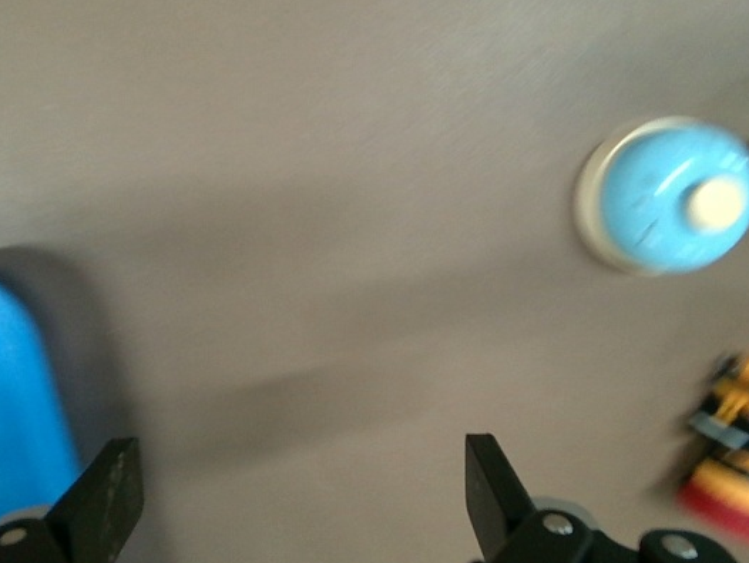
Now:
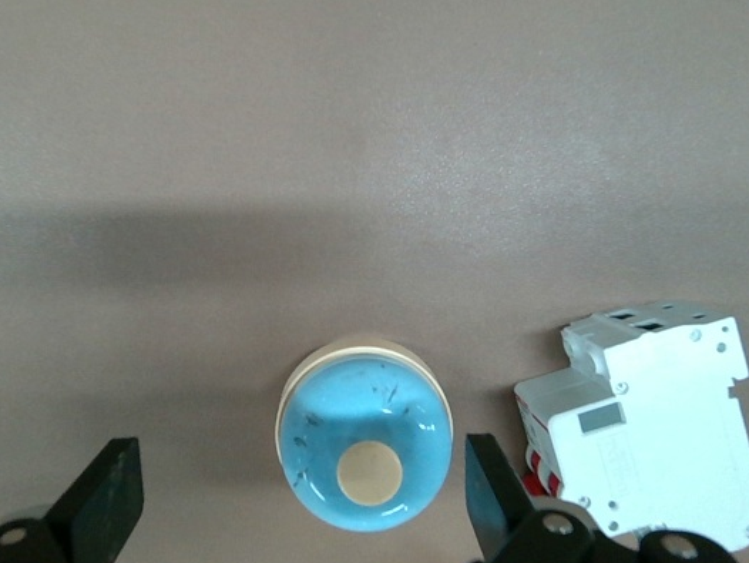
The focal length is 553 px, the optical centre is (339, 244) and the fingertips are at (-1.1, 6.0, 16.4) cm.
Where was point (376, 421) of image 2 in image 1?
[705, 166]
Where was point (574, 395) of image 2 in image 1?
out of view
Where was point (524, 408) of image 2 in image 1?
out of view
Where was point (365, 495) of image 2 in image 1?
[717, 221]
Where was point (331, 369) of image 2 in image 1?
[638, 146]
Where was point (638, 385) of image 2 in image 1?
out of view
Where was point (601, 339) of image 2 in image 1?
out of view
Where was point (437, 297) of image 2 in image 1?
[692, 73]
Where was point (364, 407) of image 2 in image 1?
[692, 158]
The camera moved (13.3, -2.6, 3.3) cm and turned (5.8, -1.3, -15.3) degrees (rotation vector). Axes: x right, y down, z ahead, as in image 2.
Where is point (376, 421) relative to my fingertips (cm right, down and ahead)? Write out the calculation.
Same point in image 1: (705, 166)
Lens distortion: small
Without the rotation = (705, 166) rotated by (-5.8, 1.3, 15.3) degrees = (723, 323)
Disparity in x = 723 - 376 = 347 px
Pixels from centre = 723 - 339 = 384 px
Depth = (focal length * move right - pixels from centre * move ahead) / disparity = (553 * 13.3 - 384 * 3.3) / 347 = (7354.9 - 1267.2) / 347 = 6087.7 / 347 = 17.5 cm
Right of the camera = (x - centre x) * depth / focal length = (376 - 339) * 17.5 / 553 = 1.2 cm
Down from the camera = (y - centre y) * depth / focal length = (421 - 244) * 17.5 / 553 = 5.6 cm
From the fingertips = (right, down, depth) - fingertips = (1.2, 5.6, 17.5) - (-1.1, 6.0, 16.4) = (2.3, -0.4, 1.1) cm
Would closing now pinch that exact spot? maybe
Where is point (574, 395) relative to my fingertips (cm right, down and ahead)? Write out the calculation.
Same point in image 1: out of view, so can't triangulate
Depth ≈ 18.2 cm
Right of the camera = (x - centre x) * depth / focal length = (574 - 339) * 18.2 / 553 = 7.7 cm
Down from the camera = (y - centre y) * depth / focal length = (395 - 244) * 18.2 / 553 = 5.0 cm
From the fingertips = (right, down, depth) - fingertips = (7.7, 5.0, 18.2) - (-1.1, 6.0, 16.4) = (8.8, -1.0, 1.8) cm
Would closing now pinch that exact spot? no
